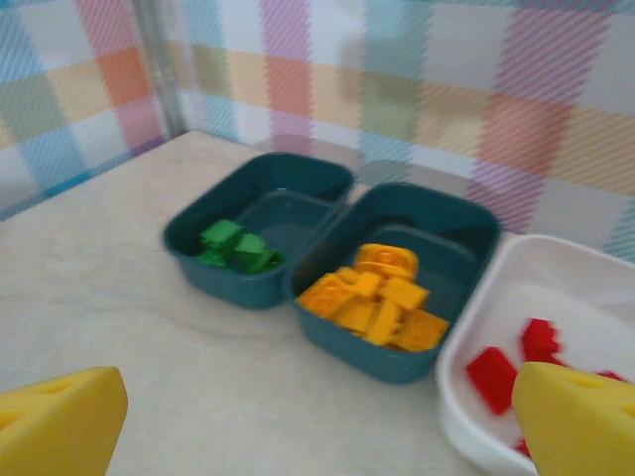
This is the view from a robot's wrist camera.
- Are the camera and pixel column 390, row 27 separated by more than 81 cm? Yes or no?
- no
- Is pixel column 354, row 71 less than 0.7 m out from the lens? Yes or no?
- yes
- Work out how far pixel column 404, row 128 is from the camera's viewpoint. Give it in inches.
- 21.5 in
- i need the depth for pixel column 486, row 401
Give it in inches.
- 12.8 in
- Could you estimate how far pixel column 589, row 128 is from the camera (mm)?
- 420 mm
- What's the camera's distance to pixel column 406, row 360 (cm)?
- 30.6 cm
